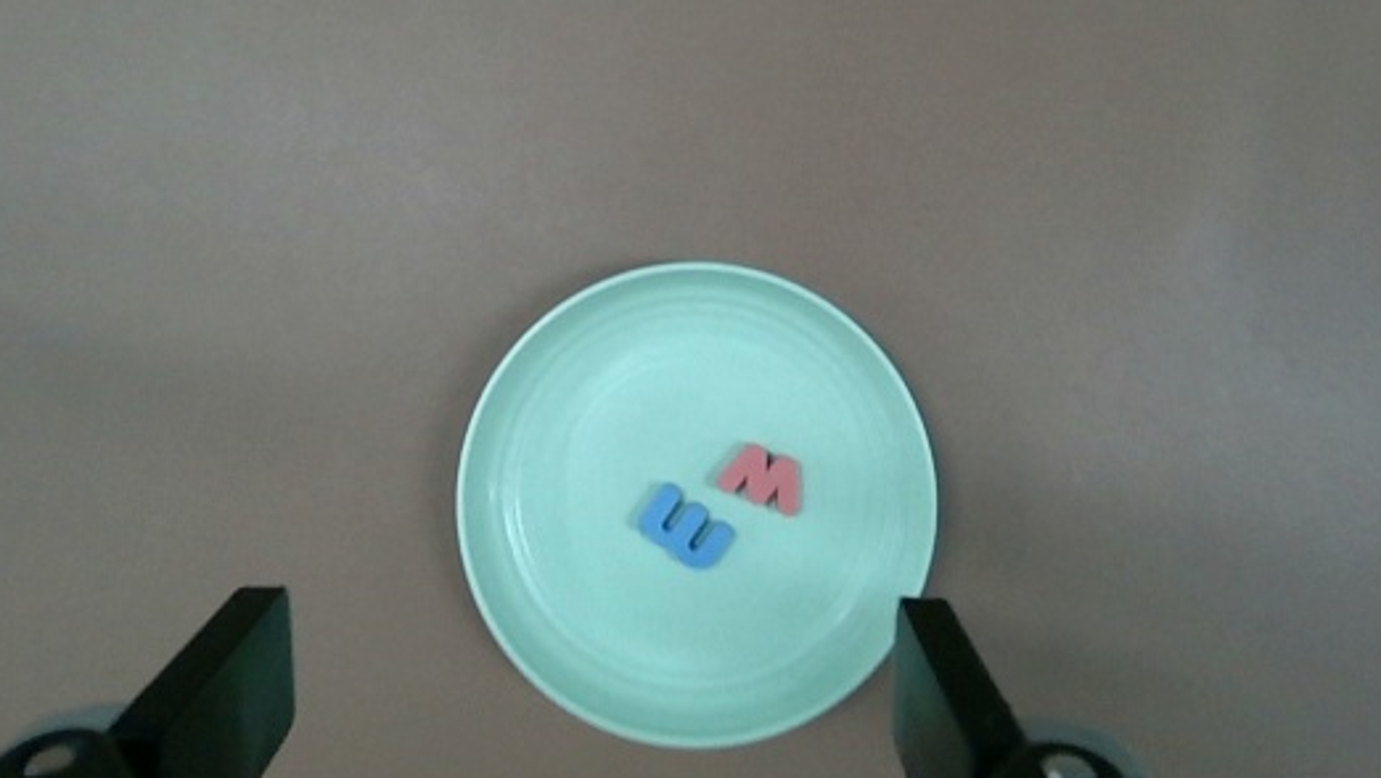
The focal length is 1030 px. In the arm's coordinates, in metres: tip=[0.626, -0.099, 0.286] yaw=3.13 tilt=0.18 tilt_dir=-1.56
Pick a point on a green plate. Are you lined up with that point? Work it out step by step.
Green plate: at (665, 369)
Spot straight below the gripper: (641, 459)
Offset right in the picture ≈ 0.011 m
Offset up in the picture ≈ 0.039 m
Picture right, in the arm's axes = (cos(yaw), sin(yaw)) = (cos(3.13), sin(3.13)) = (-1.000, 0.012)
Picture up, in the arm's axes = (-sin(yaw), cos(yaw)) = (-0.012, -1.000)
Move = offset right × picture right + offset up × picture up = 0.011 × (-1.000, 0.012) + 0.039 × (-0.012, -1.000) = (-0.011, -0.039) m
Goal = tip + move = (0.626, -0.099) + (-0.011, -0.039) = (0.615, -0.138) m
Length of the move = √((-0.011)² + (-0.039)²) = 0.041 m
Lined up (within 0.02 m)? 0.041 ≥ 0.02, so no
